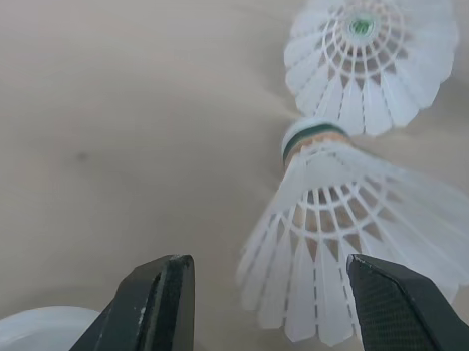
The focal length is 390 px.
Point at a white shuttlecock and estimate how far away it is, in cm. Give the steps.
Position in the image: (370, 51)
Endpoints: (284, 62), (452, 62)
Size in the image = 452 − 284 = 168 px
Physical size ≈ 6.9 cm
Depth = focal length × physical size ÷ size in the image = 390 × 6.9 ÷ 168 = 16.0 cm
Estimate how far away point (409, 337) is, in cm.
6.9
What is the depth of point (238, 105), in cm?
17.0
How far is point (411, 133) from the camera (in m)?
0.165
